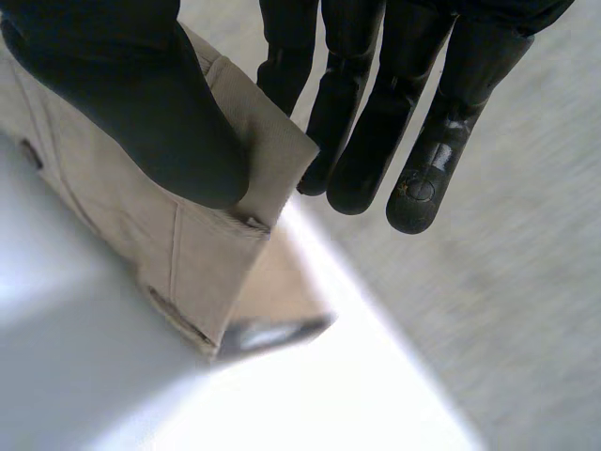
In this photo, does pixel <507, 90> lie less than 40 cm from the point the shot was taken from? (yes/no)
no
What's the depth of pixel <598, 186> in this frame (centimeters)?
approx. 50.7 cm
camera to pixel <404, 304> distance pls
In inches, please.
approx. 24.2 in
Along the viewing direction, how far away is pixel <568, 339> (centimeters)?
approx. 53.8 cm
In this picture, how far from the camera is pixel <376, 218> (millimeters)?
approx. 616 mm
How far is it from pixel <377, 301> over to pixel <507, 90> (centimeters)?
approx. 37.9 cm
